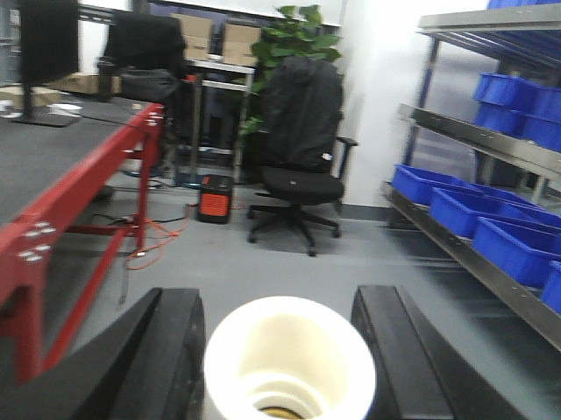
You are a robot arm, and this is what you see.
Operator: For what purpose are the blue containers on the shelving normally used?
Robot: Storing and organizing items
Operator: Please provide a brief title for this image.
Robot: Robot Gripper in a Workshop
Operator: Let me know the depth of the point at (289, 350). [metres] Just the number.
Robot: 0.1
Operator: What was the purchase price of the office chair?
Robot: The price of the chair cannot be determined from the photo.
